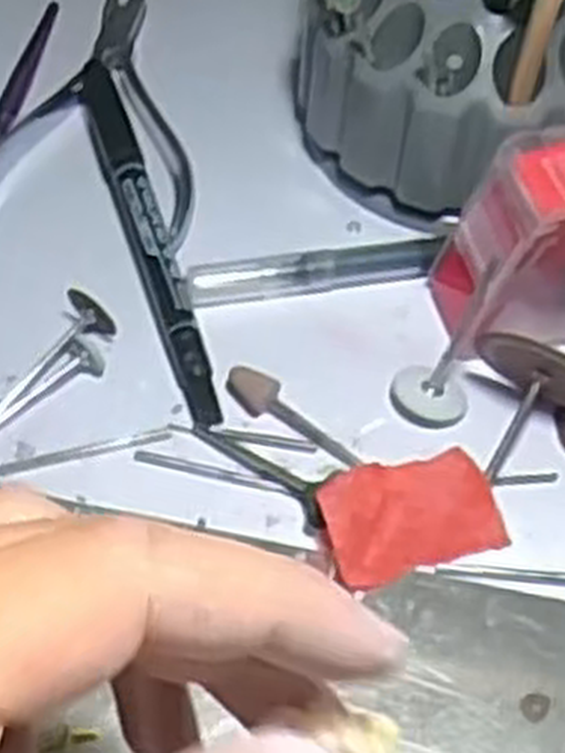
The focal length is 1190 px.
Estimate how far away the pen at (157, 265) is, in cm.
34.1
